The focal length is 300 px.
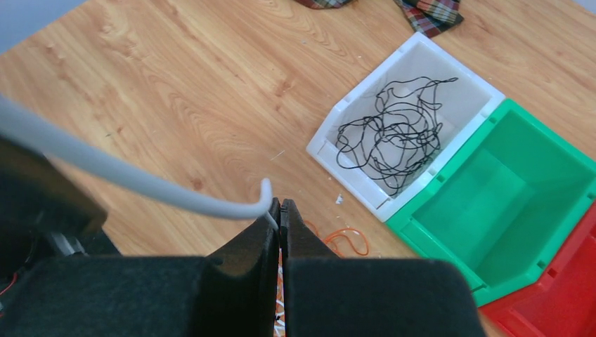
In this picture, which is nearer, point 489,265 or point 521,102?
point 489,265

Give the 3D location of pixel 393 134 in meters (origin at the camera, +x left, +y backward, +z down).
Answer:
(-0.124, -0.380, -0.041)

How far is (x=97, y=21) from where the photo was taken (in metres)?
0.444

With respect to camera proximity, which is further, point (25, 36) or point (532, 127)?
point (25, 36)

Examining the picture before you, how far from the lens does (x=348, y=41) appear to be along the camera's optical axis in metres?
0.433

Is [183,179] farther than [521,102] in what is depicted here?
No

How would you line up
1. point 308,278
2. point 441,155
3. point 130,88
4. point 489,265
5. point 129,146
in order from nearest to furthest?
1. point 308,278
2. point 441,155
3. point 489,265
4. point 129,146
5. point 130,88

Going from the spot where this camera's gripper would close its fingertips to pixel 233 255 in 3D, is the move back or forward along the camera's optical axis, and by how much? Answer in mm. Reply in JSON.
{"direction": "back", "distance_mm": 71}

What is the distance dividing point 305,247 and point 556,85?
501 mm

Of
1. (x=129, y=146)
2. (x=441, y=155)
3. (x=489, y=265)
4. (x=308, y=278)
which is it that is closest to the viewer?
(x=308, y=278)

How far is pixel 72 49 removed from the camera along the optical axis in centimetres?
42.9

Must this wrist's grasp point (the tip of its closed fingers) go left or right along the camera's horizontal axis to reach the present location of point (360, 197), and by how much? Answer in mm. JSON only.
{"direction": "right", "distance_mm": 79}

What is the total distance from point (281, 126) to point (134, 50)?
0.243 m

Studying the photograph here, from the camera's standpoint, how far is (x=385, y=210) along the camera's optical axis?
319mm

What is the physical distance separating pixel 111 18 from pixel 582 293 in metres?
0.701

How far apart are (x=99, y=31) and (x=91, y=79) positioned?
8.1 cm

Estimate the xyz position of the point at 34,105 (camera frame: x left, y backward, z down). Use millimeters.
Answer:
(351, -403, -82)

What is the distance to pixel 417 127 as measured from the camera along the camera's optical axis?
1.261 ft

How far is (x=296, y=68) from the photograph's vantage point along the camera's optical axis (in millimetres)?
419

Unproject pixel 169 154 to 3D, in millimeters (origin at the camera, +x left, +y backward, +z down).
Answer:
(160, -381, -15)

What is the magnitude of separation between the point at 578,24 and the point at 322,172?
1.457 feet

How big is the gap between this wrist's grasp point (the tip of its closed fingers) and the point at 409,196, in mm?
192

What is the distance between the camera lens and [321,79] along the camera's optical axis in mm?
414

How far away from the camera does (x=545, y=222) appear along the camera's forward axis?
0.298 m

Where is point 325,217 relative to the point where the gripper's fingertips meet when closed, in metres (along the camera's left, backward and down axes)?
(-0.041, -0.208, 0.041)

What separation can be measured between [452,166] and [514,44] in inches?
10.90

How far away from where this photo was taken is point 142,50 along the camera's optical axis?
1.407ft
